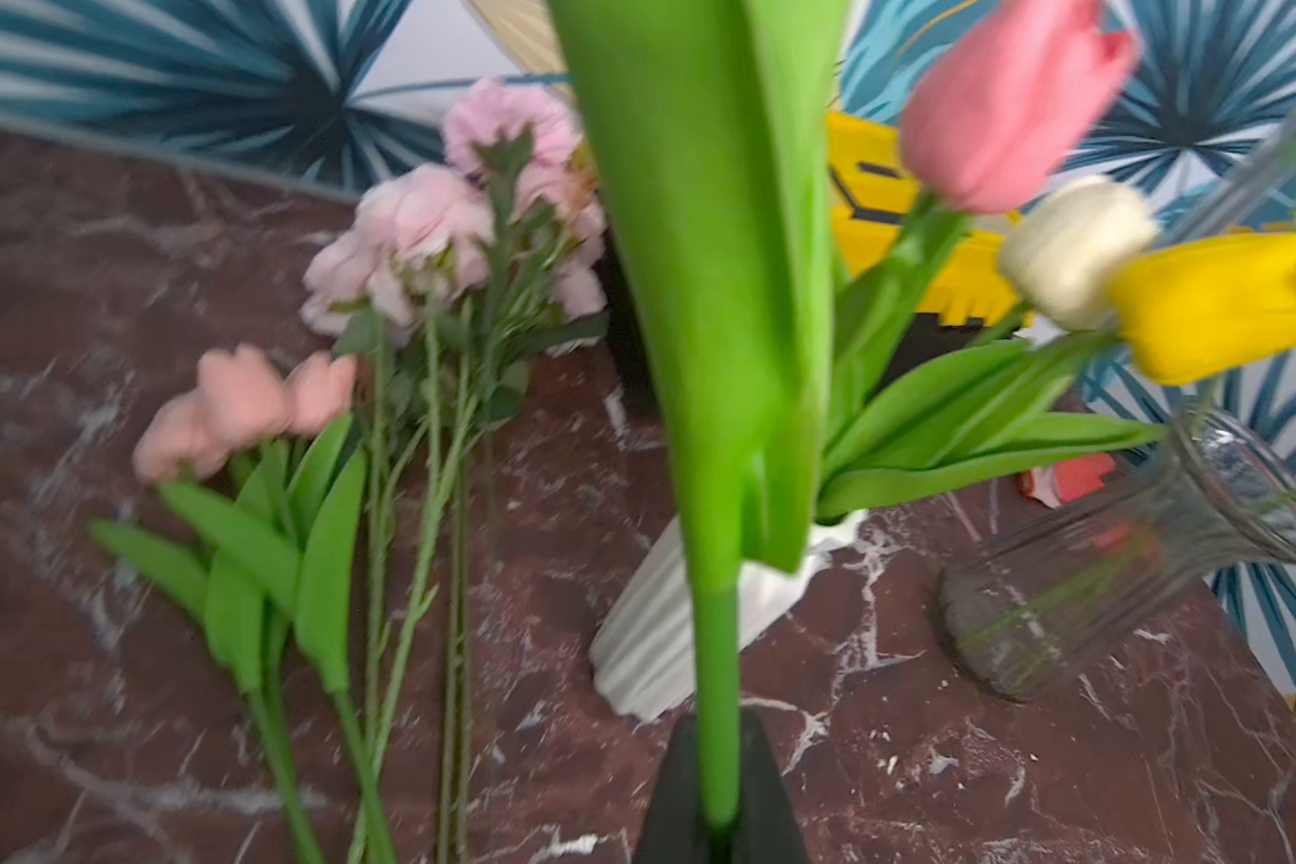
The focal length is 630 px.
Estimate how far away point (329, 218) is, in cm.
45.4
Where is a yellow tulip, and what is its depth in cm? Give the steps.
Pixel: (1219, 298)
Opposite edges: (1204, 240), (1241, 365)
Size in pixels = sqrt((1241 - 1204)^2 + (365 - 240)^2) = 130 px
Actual size ≈ 3.1 cm
Depth = focal length * actual size / size in pixels = 630 * 3.1 / 130 = 15.0 cm
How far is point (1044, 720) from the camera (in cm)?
46.3
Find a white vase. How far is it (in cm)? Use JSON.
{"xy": [646, 636], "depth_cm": 28.7}
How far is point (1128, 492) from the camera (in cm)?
37.6
